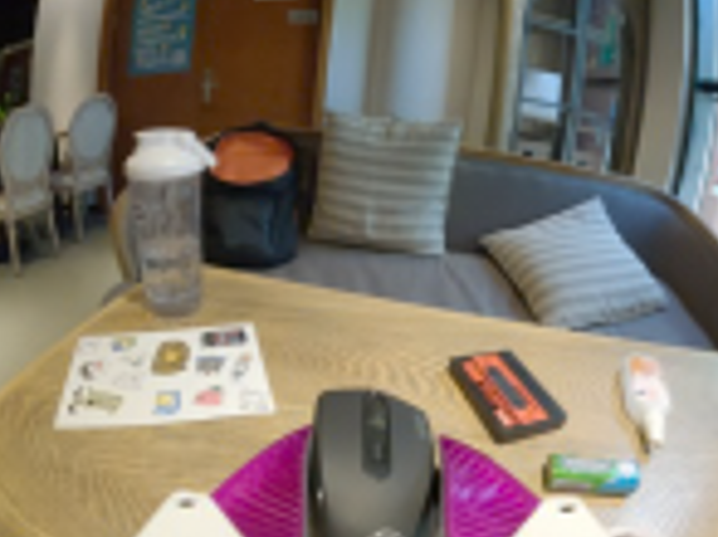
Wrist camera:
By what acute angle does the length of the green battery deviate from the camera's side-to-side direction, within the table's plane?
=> Around 18°.
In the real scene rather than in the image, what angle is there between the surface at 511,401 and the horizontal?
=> Around 1°.
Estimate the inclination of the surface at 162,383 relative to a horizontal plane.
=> Around 0°.
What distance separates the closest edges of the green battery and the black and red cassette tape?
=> Around 0.038 m.
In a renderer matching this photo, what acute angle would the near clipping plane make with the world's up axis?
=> Around 24°.
